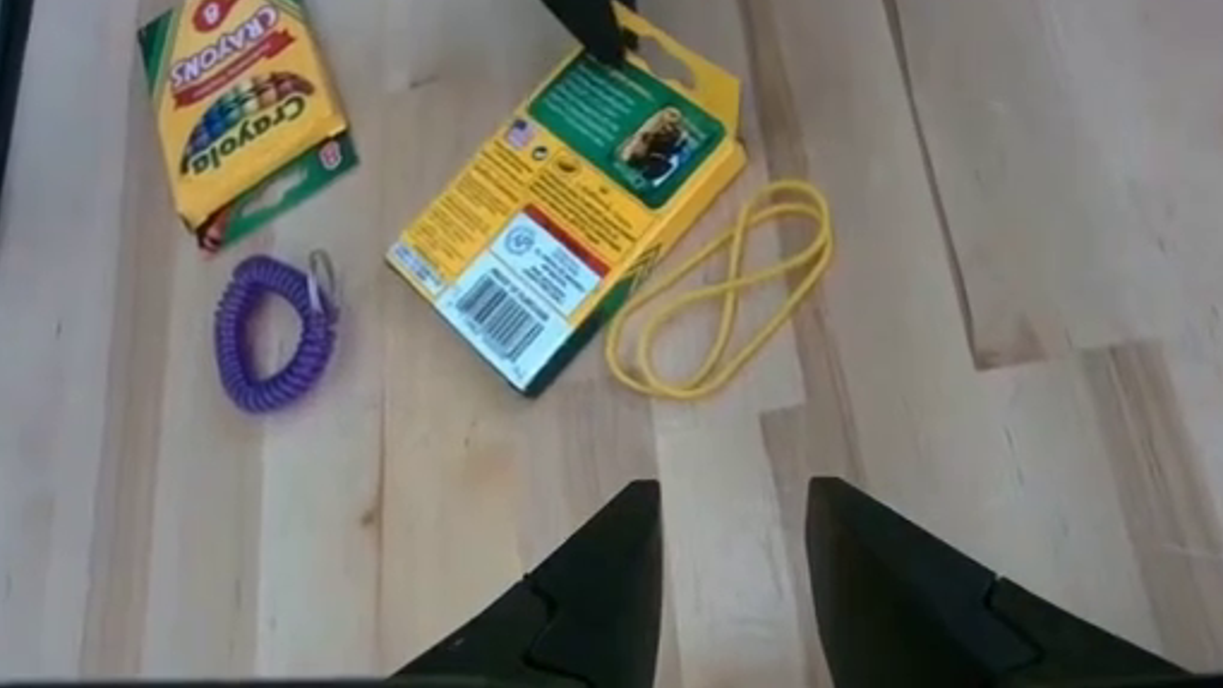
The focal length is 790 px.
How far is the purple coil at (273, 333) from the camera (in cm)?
25.6
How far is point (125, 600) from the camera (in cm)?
25.5
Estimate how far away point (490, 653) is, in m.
0.061
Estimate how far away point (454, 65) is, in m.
0.277
